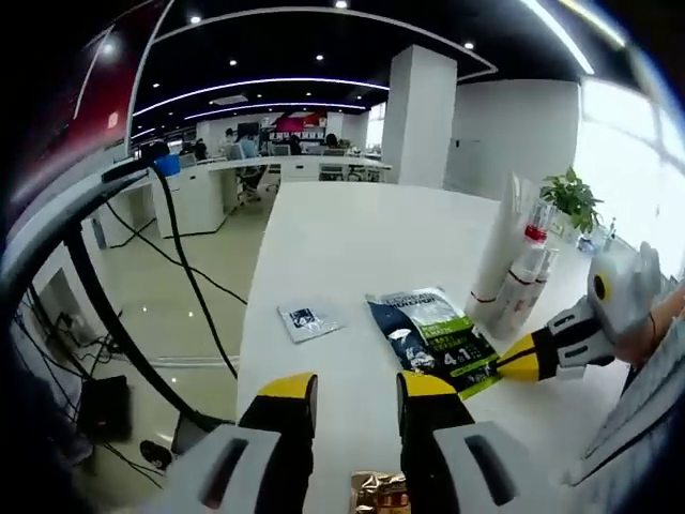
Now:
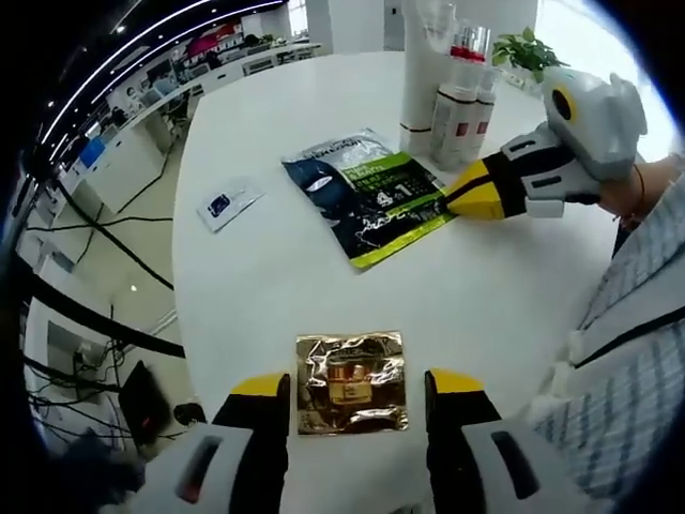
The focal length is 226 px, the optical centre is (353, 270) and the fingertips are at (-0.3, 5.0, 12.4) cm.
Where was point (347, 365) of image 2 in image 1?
[395, 494]
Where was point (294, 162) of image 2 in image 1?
[379, 304]
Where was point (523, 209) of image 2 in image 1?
[554, 373]
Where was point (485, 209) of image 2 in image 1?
[525, 373]
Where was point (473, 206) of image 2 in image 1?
[517, 371]
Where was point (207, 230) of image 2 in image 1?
[287, 337]
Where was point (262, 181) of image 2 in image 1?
[347, 311]
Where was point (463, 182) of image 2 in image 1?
[513, 353]
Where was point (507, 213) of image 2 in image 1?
[541, 376]
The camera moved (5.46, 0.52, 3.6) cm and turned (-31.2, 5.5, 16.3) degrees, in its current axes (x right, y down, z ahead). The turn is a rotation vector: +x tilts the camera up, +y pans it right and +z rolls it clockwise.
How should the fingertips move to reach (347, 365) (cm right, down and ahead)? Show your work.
Same point in image 1: (395, 494)
Lens distortion: too large to triangulate
Depth by eye ≈ 12.0 cm
Right of the camera ≈ -0.3 cm
Down from the camera ≈ 5.3 cm
From the fingertips = (right, down, depth) - fingertips = (-0.3, 5.3, 12.0) - (-0.3, 5.0, 12.4) = (0.0, 0.3, -0.4) cm
Would closing now pinch that exact spot? yes
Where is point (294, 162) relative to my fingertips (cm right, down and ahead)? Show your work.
Same point in image 1: (379, 304)
Lens distortion: too large to triangulate
Depth by eye ≈ 20.9 cm
Right of the camera ≈ -6.0 cm
Down from the camera ≈ -11.2 cm
From the fingertips = (right, down, depth) - fingertips = (-6.0, -11.2, 20.9) - (-0.3, 5.0, 12.4) = (-5.7, -16.2, 8.5) cm
Would closing now pinch that exact spot? no
